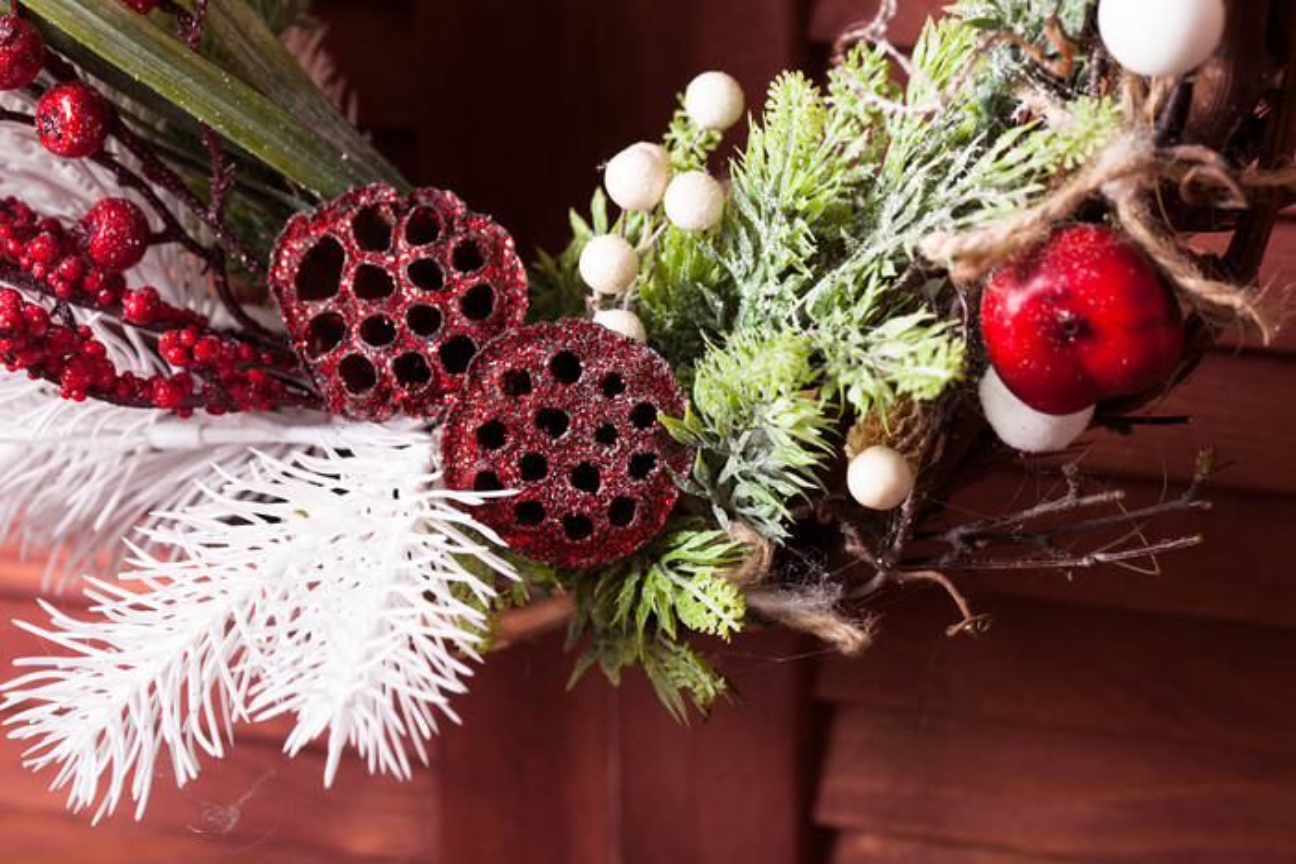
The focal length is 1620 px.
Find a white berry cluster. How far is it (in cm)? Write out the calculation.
Pixel: (658, 189)
Edge pixels: (595, 320), (726, 74)
Apparent size = sqrt((726 - 595)^2 + (320 - 74)^2) = 279 px
Physical size ≈ 6.7 cm
Depth = focal length * physical size / apparent size = 1620 * 6.7 / 279 = 38.9 cm
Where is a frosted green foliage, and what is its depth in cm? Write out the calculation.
Pixel: (922, 206)
Edge pixels: (841, 391), (978, 39)
Apparent size = sqrt((978 - 841)^2 + (391 - 39)^2) = 378 px
Physical size ≈ 8.3 cm
Depth = focal length * physical size / apparent size = 1620 * 8.3 / 378 = 35.6 cm
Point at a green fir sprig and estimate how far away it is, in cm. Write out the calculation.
Pixel: (656, 611)
Edge pixels: (569, 631), (739, 594)
Apparent size = sqrt((739 - 569)^2 + (631 - 594)^2) = 174 px
Physical size ≈ 4.2 cm
Depth = focal length * physical size / apparent size = 1620 * 4.2 / 174 = 39.1 cm
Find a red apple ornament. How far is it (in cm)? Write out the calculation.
Pixel: (1080, 320)
Edge pixels: (982, 330), (1178, 311)
Apparent size = sqrt((1178 - 982)^2 + (330 - 311)^2) = 197 px
Physical size ≈ 4.0 cm
Depth = focal length * physical size / apparent size = 1620 * 4.0 / 197 = 32.9 cm
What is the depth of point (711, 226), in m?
0.387
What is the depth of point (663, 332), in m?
0.403
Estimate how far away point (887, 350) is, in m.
0.333
